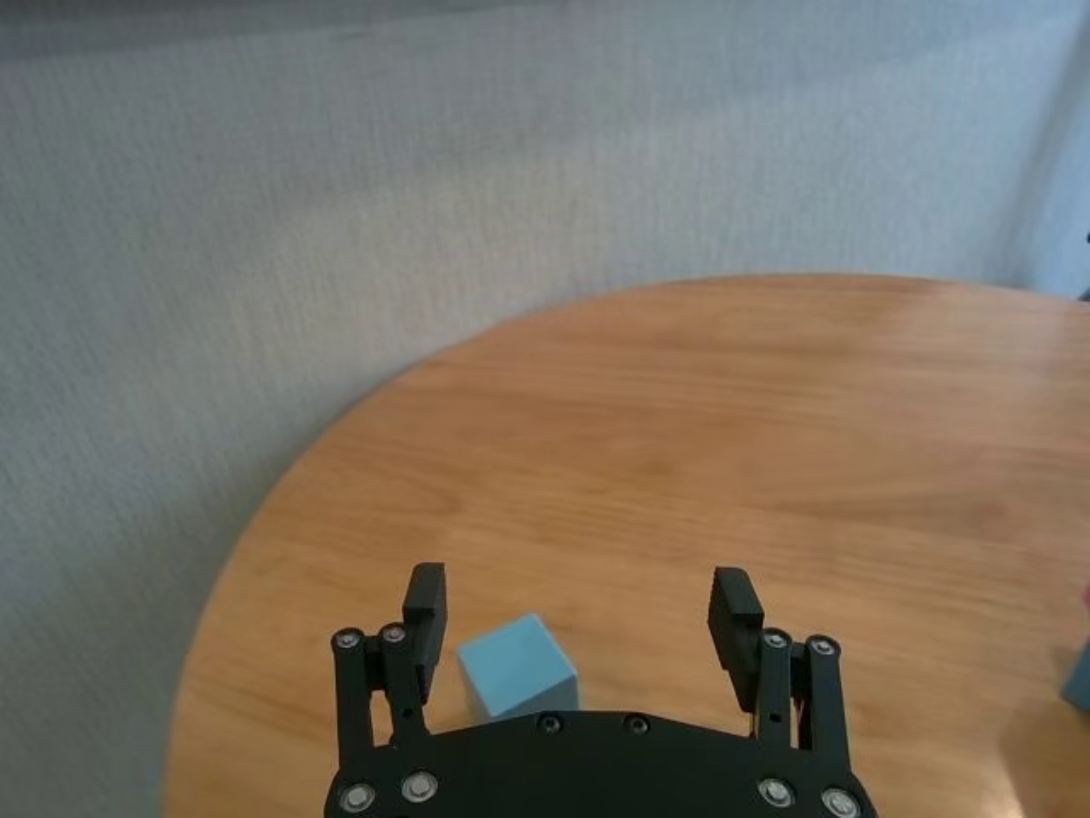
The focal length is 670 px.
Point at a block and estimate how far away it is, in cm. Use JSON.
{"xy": [515, 667], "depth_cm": 21.2}
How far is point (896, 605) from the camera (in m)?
0.26
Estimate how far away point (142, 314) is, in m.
0.35
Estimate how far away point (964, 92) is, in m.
0.95
